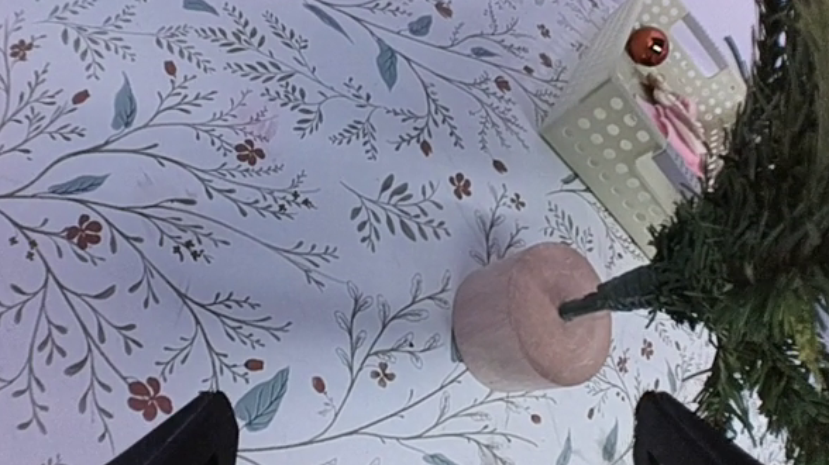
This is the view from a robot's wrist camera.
**Advance the TCP 9.8 cm along its approach direction: would it remain short of the basket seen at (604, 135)?**
Yep

**How far sideways, vertically and forward or back is the tree from the tool tip? Reply in plain English.**
7.0 cm to the right, 4.0 cm up and 0.4 cm forward in the hand's frame.

**How far is the basket displaced sideways from the gripper fingers? Tell me briefly.**
11.9 cm to the right, roughly.

